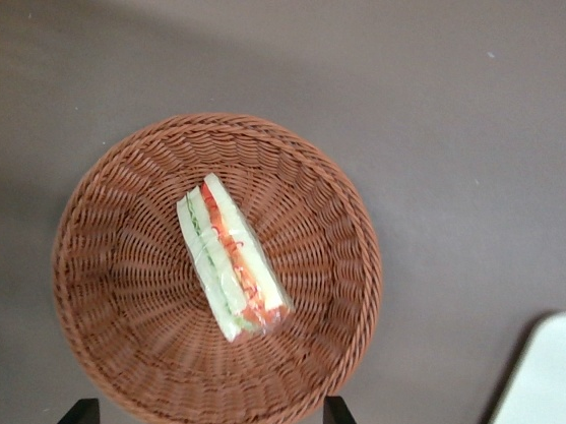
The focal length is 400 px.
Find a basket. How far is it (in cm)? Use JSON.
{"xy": [123, 305], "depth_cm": 39.8}
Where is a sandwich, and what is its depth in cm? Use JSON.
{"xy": [230, 259], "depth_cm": 29.4}
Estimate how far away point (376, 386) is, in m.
0.41
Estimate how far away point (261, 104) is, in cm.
38.3
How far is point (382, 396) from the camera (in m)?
0.41
